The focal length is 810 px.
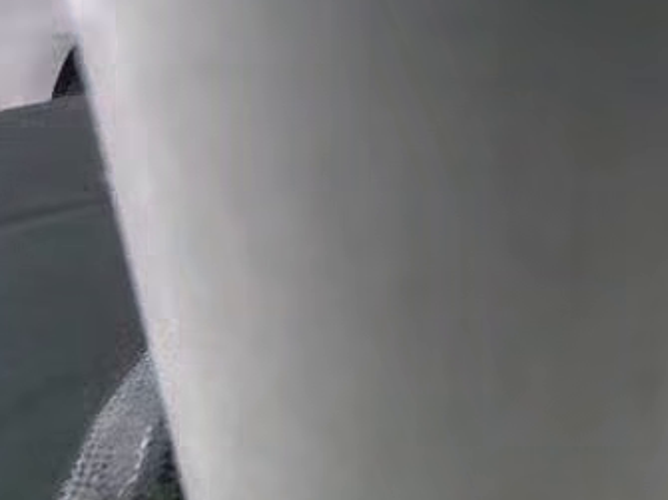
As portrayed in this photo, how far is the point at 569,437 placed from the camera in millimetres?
63

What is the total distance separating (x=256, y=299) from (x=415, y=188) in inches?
0.63

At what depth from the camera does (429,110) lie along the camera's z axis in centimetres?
5.6

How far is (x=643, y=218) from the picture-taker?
0.056 m

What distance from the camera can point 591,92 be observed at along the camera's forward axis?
54mm

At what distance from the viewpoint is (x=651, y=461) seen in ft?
0.205

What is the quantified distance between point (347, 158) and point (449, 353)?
0.017 meters

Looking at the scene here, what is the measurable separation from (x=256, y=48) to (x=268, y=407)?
0.029 metres

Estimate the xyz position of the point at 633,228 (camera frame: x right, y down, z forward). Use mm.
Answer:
(21, -2, 56)

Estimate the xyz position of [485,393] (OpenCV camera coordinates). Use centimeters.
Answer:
(1.2, 1.1, 6.3)

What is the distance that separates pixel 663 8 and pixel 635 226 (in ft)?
0.050

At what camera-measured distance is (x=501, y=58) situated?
5.4 cm

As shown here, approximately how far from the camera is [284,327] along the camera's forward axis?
64mm

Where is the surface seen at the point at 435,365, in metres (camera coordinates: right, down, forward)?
(0.008, 0.009, 0.063)

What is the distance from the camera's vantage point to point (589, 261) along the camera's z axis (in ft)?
0.190

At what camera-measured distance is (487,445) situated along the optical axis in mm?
64
